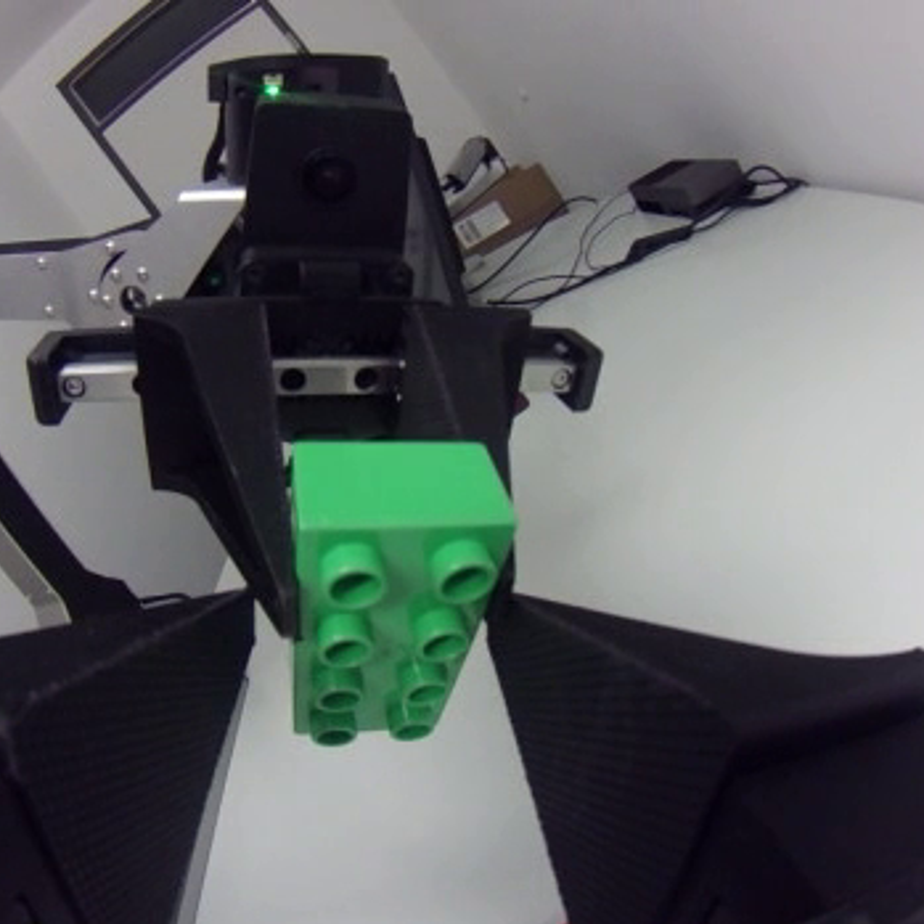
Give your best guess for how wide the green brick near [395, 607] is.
2.8 cm
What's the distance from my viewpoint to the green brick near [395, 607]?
It's roughly 9.0 cm from the lens.
